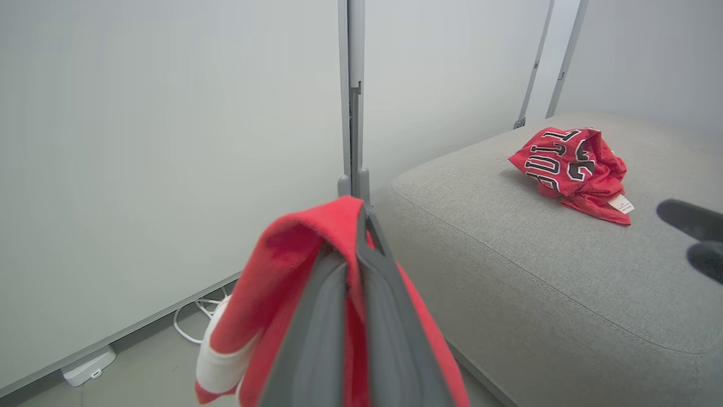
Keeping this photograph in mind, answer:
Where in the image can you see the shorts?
[294, 265]

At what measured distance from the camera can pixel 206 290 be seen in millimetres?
680

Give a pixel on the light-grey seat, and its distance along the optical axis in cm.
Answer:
(536, 255), 37.8 cm

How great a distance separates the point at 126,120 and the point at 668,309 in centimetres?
80.6

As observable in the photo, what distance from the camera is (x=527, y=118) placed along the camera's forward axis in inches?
52.90

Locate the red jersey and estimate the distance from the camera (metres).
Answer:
[571,167], 0.425 metres

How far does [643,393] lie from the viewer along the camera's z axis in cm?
27.6

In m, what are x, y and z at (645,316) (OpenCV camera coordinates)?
(0.322, 0.139, 0.296)

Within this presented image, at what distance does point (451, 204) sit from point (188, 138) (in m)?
0.51

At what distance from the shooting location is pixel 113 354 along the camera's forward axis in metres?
0.60

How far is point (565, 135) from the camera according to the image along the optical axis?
0.43m

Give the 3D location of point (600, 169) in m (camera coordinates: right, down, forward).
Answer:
(0.379, -0.039, 0.427)

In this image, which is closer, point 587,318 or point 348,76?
point 587,318

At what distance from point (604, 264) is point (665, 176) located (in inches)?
14.40

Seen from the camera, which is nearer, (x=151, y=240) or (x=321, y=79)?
(x=151, y=240)

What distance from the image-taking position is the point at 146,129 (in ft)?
1.56

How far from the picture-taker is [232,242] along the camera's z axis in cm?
67.5

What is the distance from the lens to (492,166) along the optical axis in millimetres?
575

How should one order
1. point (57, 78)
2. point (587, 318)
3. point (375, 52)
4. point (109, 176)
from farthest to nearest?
point (375, 52)
point (109, 176)
point (57, 78)
point (587, 318)

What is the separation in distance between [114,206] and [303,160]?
389 mm
